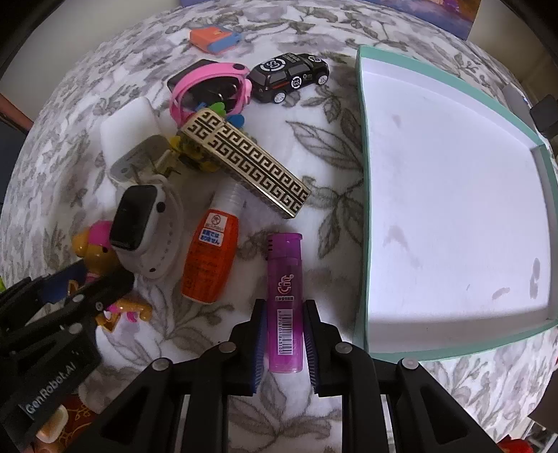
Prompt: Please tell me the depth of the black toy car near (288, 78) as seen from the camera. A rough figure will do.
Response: Roughly 14 cm

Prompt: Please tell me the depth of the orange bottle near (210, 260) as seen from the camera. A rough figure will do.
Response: Roughly 11 cm

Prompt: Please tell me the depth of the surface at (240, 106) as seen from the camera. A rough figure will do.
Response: Roughly 15 cm

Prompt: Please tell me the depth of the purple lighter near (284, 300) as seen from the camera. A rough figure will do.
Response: Roughly 11 cm

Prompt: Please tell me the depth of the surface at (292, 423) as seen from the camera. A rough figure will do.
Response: Roughly 10 cm

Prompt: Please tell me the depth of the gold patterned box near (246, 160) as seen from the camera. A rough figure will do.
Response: Roughly 11 cm

